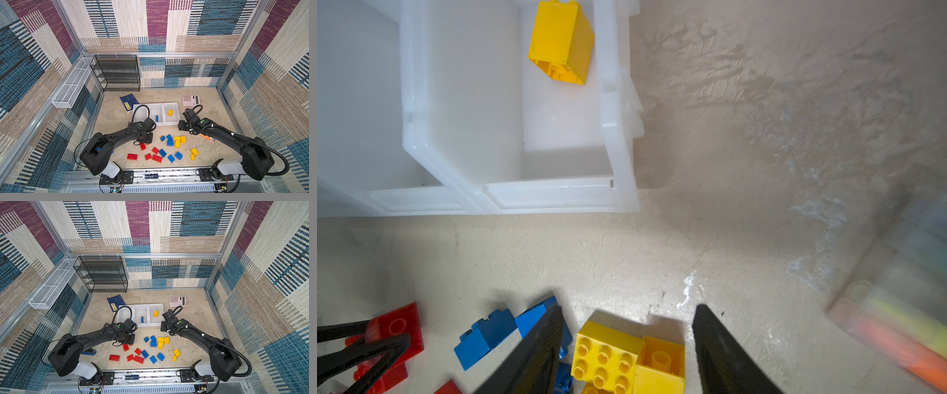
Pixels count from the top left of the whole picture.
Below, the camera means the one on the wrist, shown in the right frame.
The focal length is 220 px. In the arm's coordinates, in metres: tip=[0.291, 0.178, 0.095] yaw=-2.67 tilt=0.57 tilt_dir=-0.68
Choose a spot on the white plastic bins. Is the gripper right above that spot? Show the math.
White plastic bins: pixel (552, 196)
Where the gripper would land: (653, 268)
Error right in the picture ≈ -0.061 m
Error up in the picture ≈ 0.051 m
Picture right, in the arm's axes = (cos(yaw), sin(yaw)) = (cos(-2.67), sin(-2.67)) = (-0.891, -0.454)
Picture up, in the arm's axes = (-sin(yaw), cos(yaw)) = (0.454, -0.891)
Move = error right * picture right + error up * picture up = -0.061 * (-0.891, -0.454) + 0.051 * (0.454, -0.891) = (0.078, -0.018) m
Target = tip + move = (0.291, 0.178) + (0.078, -0.018) = (0.369, 0.160) m
Distance to move = sqrt(0.078^2 + (-0.018)^2) = 0.080 m
Lined up (within 0.02 m)? 0.080 >= 0.02, so no
